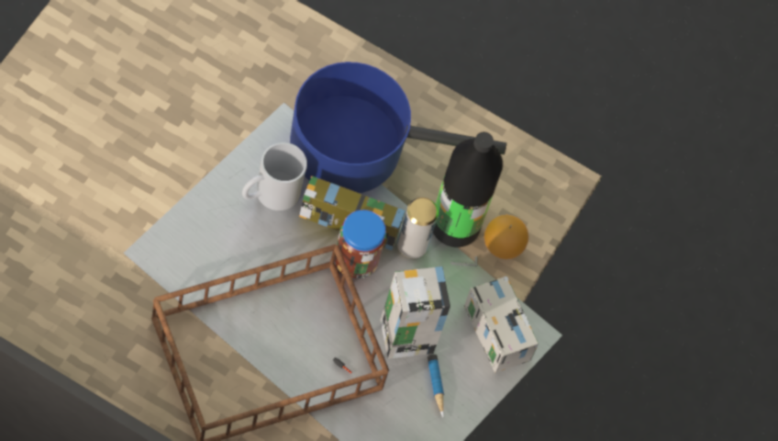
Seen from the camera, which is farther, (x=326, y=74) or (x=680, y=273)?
(x=680, y=273)

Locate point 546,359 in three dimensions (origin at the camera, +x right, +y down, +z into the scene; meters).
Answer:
(0.318, 0.281, 5.358)

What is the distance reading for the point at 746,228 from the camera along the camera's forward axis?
5.55 metres

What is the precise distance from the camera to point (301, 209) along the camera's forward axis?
4.50 meters

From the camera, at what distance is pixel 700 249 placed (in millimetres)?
5516

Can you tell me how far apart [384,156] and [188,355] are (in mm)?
470

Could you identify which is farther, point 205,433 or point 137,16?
point 137,16

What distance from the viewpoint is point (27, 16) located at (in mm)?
5555

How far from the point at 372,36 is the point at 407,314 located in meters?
1.48

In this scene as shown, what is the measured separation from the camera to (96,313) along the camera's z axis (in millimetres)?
4397

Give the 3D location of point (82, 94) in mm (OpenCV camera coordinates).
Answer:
(-530, -218, 4576)

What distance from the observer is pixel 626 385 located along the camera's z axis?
535.6 cm

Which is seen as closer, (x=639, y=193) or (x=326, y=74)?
(x=326, y=74)

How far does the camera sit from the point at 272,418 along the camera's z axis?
434.2 cm

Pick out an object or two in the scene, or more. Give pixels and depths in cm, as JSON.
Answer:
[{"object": "mug", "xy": [279, 177], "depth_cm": 454.8}, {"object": "marker", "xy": [437, 381], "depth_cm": 440.2}]

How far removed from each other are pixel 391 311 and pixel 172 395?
0.38 meters

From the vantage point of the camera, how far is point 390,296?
4.35 meters

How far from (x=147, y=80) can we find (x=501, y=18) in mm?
1297
